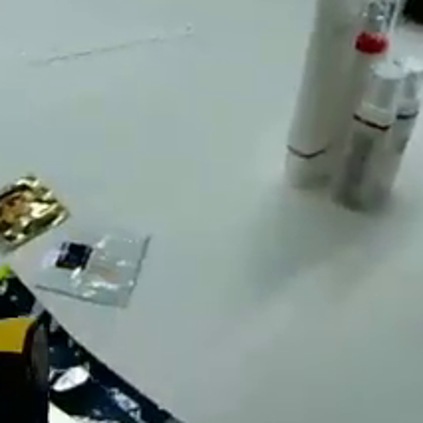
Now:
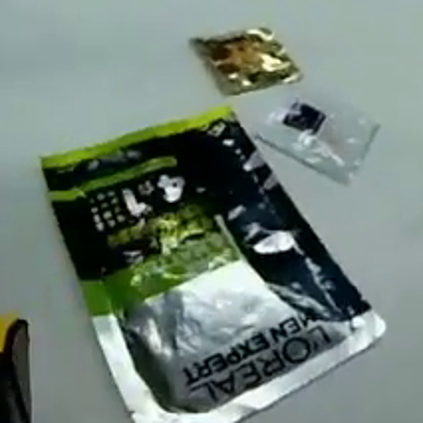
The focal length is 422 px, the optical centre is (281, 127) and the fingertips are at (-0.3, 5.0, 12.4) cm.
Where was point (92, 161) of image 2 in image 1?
out of view
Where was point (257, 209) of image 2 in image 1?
[49, 353]
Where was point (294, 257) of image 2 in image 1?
[91, 386]
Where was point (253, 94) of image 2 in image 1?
[27, 245]
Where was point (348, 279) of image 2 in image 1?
[144, 395]
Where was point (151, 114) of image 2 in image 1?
out of view
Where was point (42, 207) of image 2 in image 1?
out of view
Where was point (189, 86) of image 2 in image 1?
out of view
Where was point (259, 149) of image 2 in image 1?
[38, 298]
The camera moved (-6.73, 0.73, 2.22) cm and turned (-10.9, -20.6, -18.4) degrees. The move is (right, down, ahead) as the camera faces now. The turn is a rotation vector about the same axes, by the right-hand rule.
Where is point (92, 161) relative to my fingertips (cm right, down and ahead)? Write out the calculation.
In image 1: out of view, so can't triangulate
Depth ≈ 21.1 cm
Right of the camera ≈ -10.2 cm
Down from the camera ≈ 1.8 cm
From the fingertips = (right, down, depth) - fingertips = (-10.2, 1.8, 21.1) - (-0.3, 5.0, 12.4) = (-9.9, -3.2, 8.7) cm
Is that point where the fingertips would close? no
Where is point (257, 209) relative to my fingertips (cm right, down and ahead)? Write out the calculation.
In image 1: (49, 353)
Lens distortion: too large to triangulate
Depth ≈ 21.4 cm
Right of the camera = (x - centre x) * depth / focal length = (257 - 281) * 21.4 / 422 = -1.2 cm
Down from the camera = (y - centre y) * depth / focal length = (209 - 127) * 21.4 / 422 = 4.2 cm
From the fingertips = (right, down, depth) - fingertips = (-1.2, 4.2, 21.4) - (-0.3, 5.0, 12.4) = (-0.9, -0.8, 9.0) cm
Is that point where the fingertips would close? no
